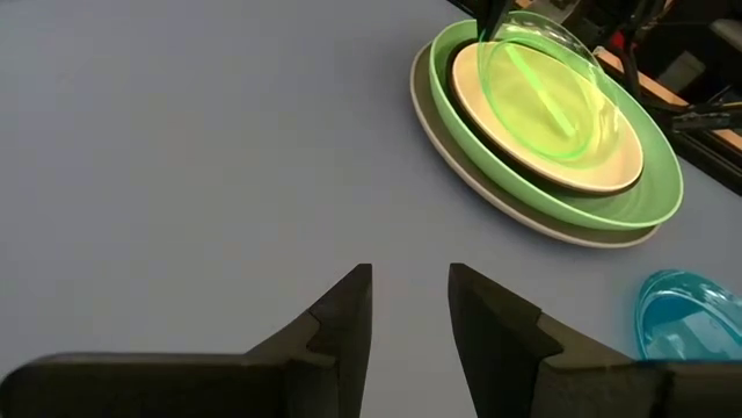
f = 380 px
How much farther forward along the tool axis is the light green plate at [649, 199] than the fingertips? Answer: roughly 0.204 metres
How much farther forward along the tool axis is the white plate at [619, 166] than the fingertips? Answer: roughly 0.218 metres
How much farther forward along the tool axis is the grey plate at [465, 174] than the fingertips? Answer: roughly 0.173 metres
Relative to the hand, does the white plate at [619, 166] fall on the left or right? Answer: right
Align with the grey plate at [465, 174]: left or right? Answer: right
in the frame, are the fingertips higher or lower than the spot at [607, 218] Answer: lower
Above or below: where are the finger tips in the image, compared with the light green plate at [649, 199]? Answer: below
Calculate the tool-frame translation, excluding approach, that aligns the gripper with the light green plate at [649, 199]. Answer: right by 0.222 metres; down by 0.041 metres
